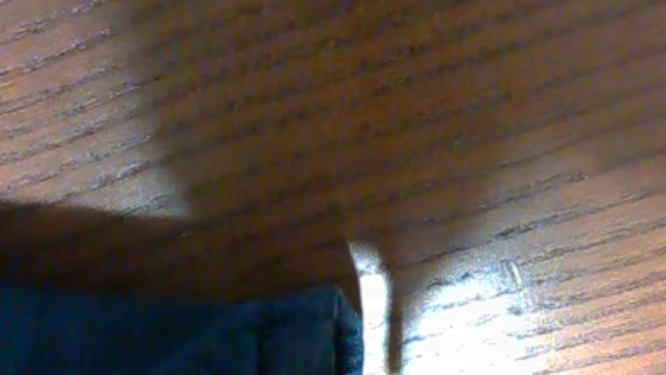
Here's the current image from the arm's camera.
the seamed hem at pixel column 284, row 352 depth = 8.9 cm
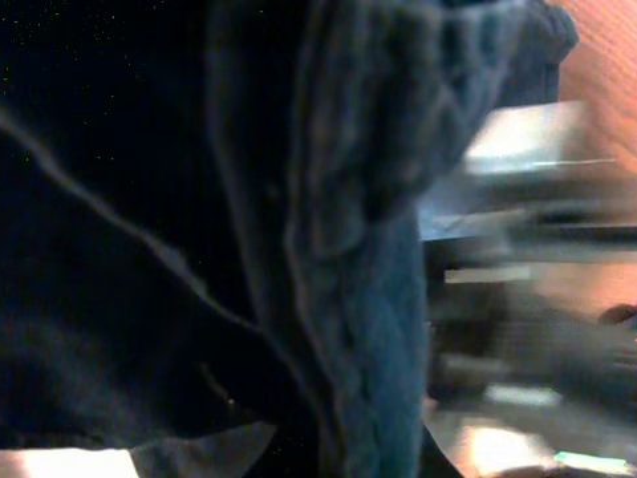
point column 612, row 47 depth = 34.4 cm
